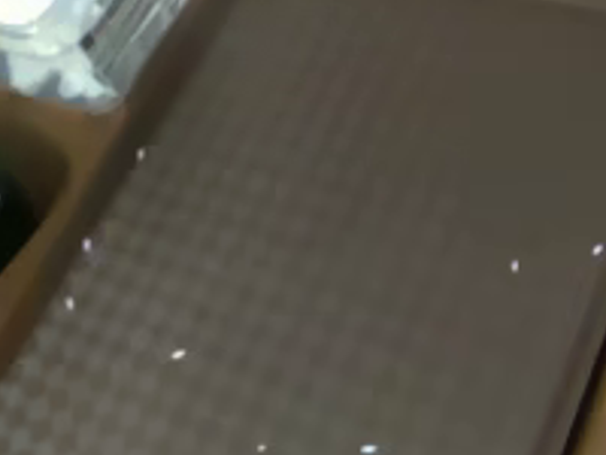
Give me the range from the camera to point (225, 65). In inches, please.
~23.6 in
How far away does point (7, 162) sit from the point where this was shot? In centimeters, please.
~62.1 cm
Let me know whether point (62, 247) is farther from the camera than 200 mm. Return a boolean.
true
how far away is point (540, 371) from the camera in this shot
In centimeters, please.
~44.9 cm
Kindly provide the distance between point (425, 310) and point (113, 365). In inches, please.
~6.6 in
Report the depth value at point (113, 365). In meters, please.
~0.522 m
